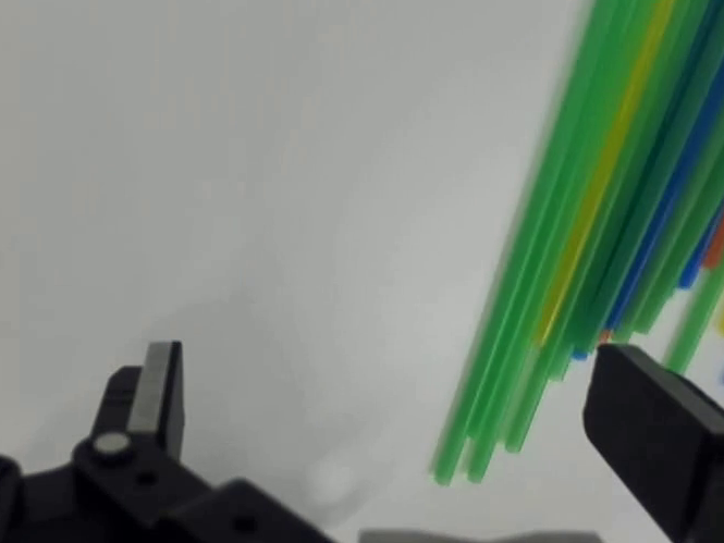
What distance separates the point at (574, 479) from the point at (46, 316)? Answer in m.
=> 0.293 m
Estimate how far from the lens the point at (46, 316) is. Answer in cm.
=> 28.9 cm
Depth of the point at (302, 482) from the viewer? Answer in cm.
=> 37.0 cm
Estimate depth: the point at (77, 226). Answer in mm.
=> 277 mm
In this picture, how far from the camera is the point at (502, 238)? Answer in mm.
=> 343 mm
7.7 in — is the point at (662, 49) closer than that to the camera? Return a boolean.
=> false
